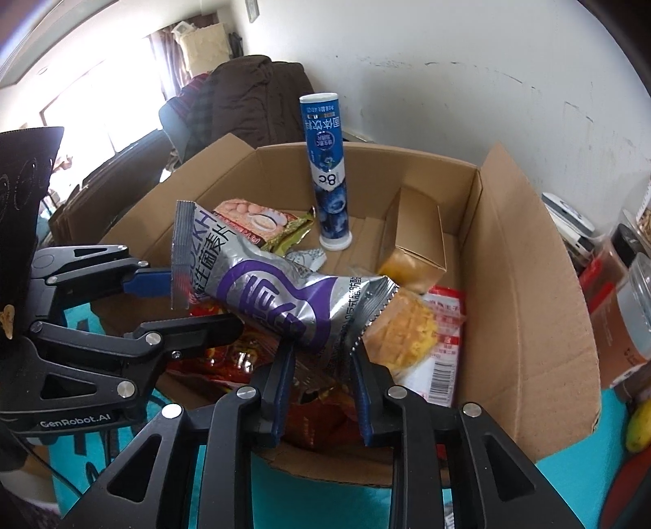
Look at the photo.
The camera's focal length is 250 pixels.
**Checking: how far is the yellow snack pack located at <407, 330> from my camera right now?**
144 mm

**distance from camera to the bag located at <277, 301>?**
101 mm

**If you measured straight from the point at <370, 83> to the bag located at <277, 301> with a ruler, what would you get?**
733 mm

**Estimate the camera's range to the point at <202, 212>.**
116 mm

